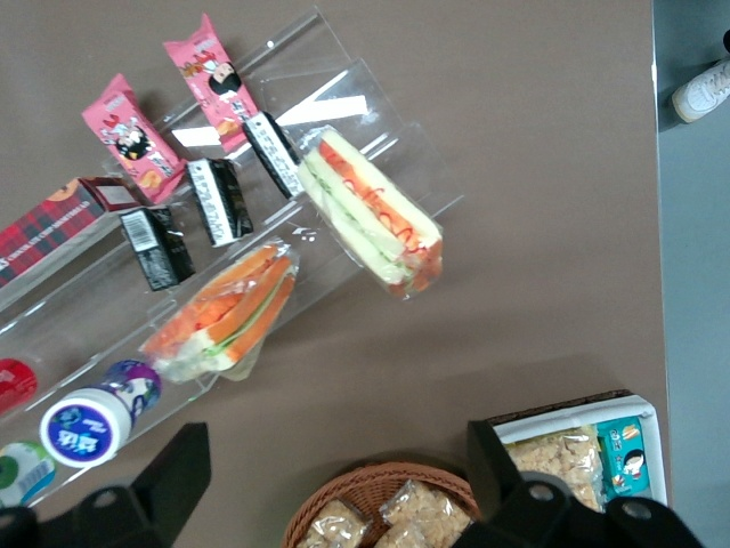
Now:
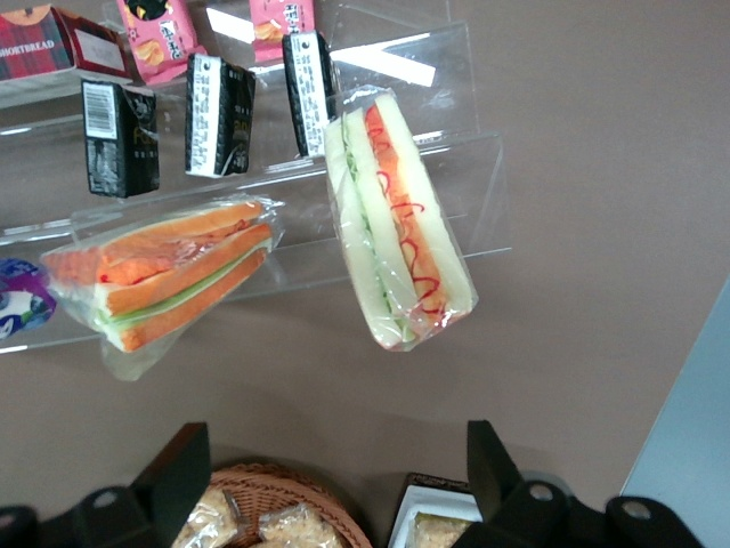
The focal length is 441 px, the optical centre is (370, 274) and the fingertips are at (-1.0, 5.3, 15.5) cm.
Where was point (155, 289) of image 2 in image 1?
[233, 320]
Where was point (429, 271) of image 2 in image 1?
[402, 224]
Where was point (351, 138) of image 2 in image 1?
[317, 169]
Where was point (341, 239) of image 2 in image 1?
[338, 233]
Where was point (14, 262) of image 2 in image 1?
[121, 362]
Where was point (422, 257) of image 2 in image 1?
[394, 218]
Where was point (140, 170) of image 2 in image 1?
[180, 261]
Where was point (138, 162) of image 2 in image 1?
[177, 256]
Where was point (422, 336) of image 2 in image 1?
[416, 267]
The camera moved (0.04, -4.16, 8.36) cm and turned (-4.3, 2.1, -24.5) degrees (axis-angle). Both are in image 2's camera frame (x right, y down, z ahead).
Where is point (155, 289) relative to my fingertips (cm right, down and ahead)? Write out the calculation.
In image 1: (233, 320)
Lens distortion: small
Without the rotation = (233, 320) rotated by (4.3, -2.1, 24.5) degrees = (216, 223)
Shift in y = 223 - 289 = -66 px
Pixels from centre = 223 - 274 = -51 px
Depth = (focal length × move down - pixels from centre × move ahead) / shift = (441 × (-4.16) - (-51) × 8.36) / (-66) = (-1834.56 - (-426.36)) / (-66) = -1408.2 / (-66) = 21.3 cm
Right of the camera = (x - centre x) × depth / focal length = (155 - 370) × 21.3 / 441 = -10.4 cm
Down from the camera = (y - centre y) × depth / focal length = (289 - 274) × 21.3 / 441 = 0.7 cm
From the fingertips = (right, down, depth) - fingertips = (-10.4, 0.7, 21.3) - (-1.0, 5.3, 15.5) = (-9.4, -4.6, 5.8) cm
Between the fingers? no
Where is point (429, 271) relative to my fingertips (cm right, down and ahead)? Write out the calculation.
In image 1: (402, 224)
Lens distortion: small
Without the rotation = (402, 224) rotated by (4.3, -2.1, 24.5) degrees = (411, 206)
Shift in y = 206 - 271 = -65 px
Pixels from centre = 206 - 274 = -68 px
Depth = (focal length × move down - pixels from centre × move ahead) / shift = (441 × (-4.16) - (-68) × 8.36) / (-65) = (-1834.56 - (-568.48)) / (-65) = -1266.08 / (-65) = 19.5 cm
Right of the camera = (x - centre x) × depth / focal length = (429 - 370) × 19.5 / 441 = 2.6 cm
Down from the camera = (y - centre y) × depth / focal length = (271 - 274) × 19.5 / 441 = -0.1 cm
From the fingertips = (right, down, depth) - fingertips = (2.6, -0.1, 19.5) - (-1.0, 5.3, 15.5) = (3.6, -5.4, 4.0) cm
Between the fingers? no
